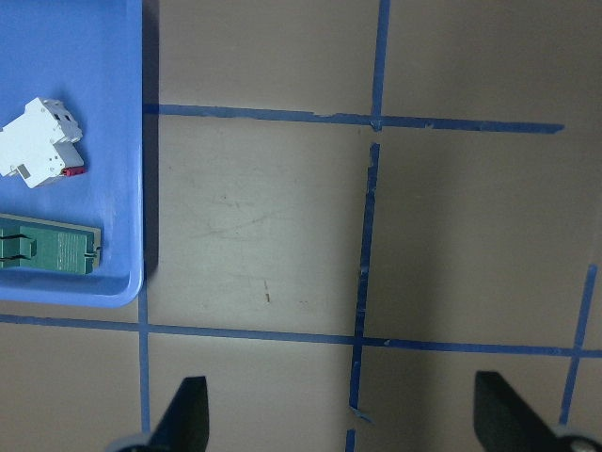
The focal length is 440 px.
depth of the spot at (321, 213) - 455 millimetres
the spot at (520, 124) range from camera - 430 millimetres
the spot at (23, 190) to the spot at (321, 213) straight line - 313 millimetres
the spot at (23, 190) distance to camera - 454 millimetres
